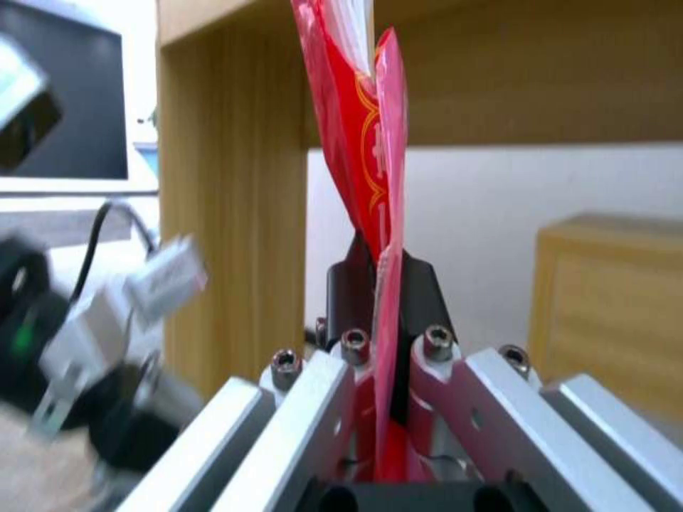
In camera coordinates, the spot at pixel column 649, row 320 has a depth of 23 centimeters.
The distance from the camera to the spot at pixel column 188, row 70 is 66 centimeters.
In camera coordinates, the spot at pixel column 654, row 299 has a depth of 23 centimeters.
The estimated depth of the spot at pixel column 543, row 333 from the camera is 27 centimeters.
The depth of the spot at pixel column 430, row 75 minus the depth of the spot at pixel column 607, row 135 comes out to 15 centimeters.
